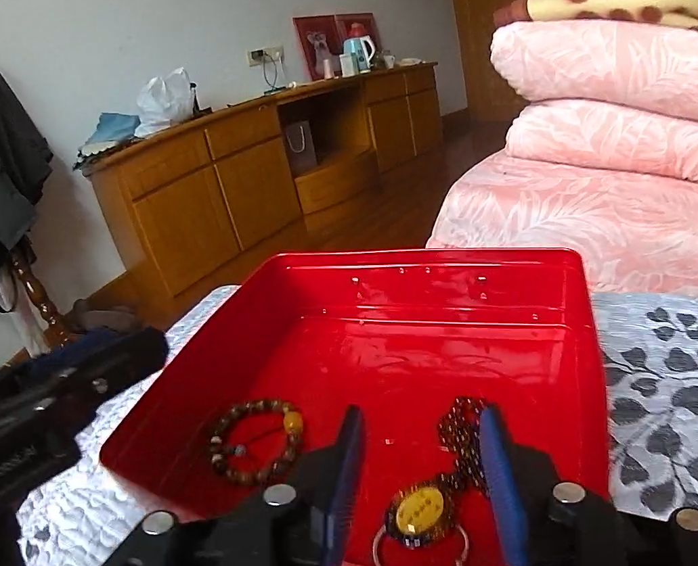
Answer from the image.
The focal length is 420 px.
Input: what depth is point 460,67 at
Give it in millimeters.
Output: 3600 millimeters
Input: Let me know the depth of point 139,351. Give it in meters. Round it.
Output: 0.15 meters
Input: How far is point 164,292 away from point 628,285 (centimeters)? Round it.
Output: 154 centimeters
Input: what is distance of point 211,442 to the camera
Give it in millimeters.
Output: 259 millimeters
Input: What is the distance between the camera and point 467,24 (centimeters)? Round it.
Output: 333 centimeters
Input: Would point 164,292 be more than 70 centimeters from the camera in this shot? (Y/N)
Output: Y
